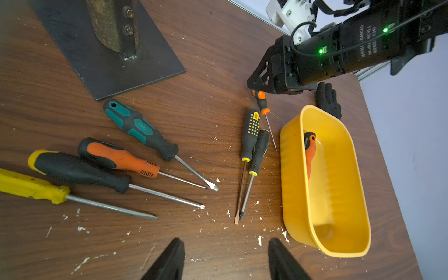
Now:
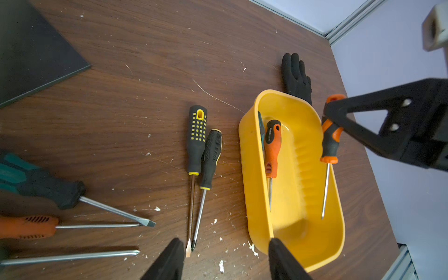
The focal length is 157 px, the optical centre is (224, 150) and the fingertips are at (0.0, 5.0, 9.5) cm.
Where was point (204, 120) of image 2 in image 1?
[258, 120]
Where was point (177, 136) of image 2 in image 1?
[235, 130]
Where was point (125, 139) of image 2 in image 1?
[201, 124]
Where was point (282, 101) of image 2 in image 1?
[320, 116]
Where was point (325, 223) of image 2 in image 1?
[351, 228]
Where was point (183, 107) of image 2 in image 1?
[241, 110]
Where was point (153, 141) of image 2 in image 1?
[219, 130]
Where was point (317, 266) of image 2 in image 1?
[345, 255]
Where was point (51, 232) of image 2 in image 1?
[156, 174]
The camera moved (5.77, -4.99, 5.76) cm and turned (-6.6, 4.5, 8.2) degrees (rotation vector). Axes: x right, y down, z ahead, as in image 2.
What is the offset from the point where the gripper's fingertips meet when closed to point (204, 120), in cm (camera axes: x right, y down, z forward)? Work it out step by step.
In image 1: (258, 120)
Lens distortion: small
With the camera's turn undone = (258, 120) rotated by (6.6, -4.5, -8.2) degrees = (240, 98)
Disparity in x = 240 - 204 = 36 px
Pixels from centre = 240 - 224 = 16 px
Depth = (focal length * move right - pixels from centre * move ahead) / disparity = (157 * 5.77 - 16 * 5.76) / 36 = (905.89 - 92.16) / 36 = 813.73 / 36 = 22.6 cm
Right of the camera ≈ -2.9 cm
Down from the camera ≈ -4.1 cm
Offset = (right, down, depth) - fingertips = (-2.9, -4.1, 22.6) - (0.0, 5.0, 9.5) = (-2.9, -9.1, 13.1) cm
If I closed now, would that point be between the fingertips? no
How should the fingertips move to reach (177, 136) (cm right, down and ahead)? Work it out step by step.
In image 1: (235, 130)
Lens distortion: small
With the camera's turn undone = (235, 130) rotated by (6.6, -4.5, -8.2) degrees = (218, 111)
Disparity in x = 218 - 177 = 41 px
Pixels from centre = 218 - 224 = -6 px
Depth = (focal length * move right - pixels from centre * move ahead) / disparity = (157 * 5.77 - (-6) * 5.76) / 41 = (905.89 - (-34.56)) / 41 = 940.45 / 41 = 22.9 cm
Right of the camera = (x - centre x) * depth / focal length = (177 - 224) * 22.9 / 157 = -6.9 cm
Down from the camera = (y - centre y) * depth / focal length = (136 - 150) * 22.9 / 157 = -2.0 cm
Offset = (right, down, depth) - fingertips = (-6.9, -2.0, 22.9) - (0.0, 5.0, 9.5) = (-6.9, -7.0, 13.4) cm
If I closed now, would that point be between the fingertips? no
